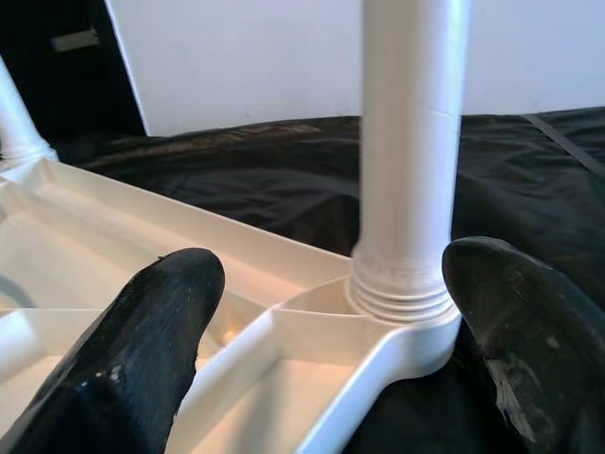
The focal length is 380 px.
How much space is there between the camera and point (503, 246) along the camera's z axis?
84 millimetres

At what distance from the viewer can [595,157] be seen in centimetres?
36.0

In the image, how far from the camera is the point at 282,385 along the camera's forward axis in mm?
163

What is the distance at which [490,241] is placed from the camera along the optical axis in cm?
8.9

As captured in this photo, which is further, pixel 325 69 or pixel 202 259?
pixel 325 69

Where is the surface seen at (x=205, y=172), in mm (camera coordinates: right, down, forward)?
(-109, -56, 423)

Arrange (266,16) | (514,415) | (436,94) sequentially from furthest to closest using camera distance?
1. (266,16)
2. (436,94)
3. (514,415)

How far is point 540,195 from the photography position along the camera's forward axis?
1.027 ft

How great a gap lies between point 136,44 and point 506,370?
1.932ft

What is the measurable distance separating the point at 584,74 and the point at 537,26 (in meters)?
0.080

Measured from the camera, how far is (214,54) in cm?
50.1

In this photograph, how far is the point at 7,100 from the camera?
397 millimetres

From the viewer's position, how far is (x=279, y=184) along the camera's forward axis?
37.8cm

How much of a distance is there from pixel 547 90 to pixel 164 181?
462 mm

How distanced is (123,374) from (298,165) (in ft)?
1.187

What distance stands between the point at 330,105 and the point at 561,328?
0.462 meters

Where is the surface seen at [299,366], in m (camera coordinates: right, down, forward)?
(-0.002, 0.064, 0.170)

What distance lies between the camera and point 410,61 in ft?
0.405

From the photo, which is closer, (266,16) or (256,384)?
(256,384)

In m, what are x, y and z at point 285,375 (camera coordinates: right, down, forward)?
(-0.008, 0.067, 0.167)

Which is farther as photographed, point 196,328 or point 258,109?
point 258,109

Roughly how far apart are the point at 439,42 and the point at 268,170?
29.8cm

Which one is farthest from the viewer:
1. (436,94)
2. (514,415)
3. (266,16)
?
(266,16)
